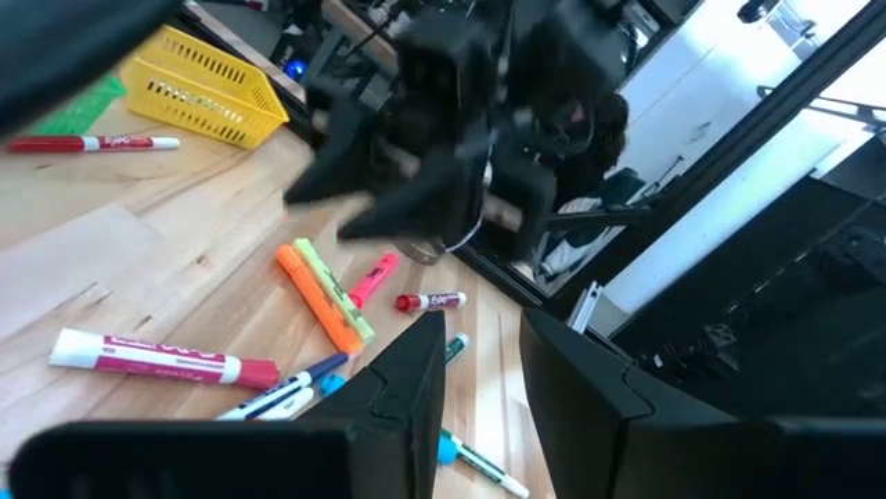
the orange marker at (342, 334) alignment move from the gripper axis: 9.7 cm to the left, 13.6 cm down
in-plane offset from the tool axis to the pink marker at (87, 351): 19.8 cm to the left, 7.2 cm down
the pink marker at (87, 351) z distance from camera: 23.2 cm
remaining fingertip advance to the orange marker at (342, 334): 23.1 cm
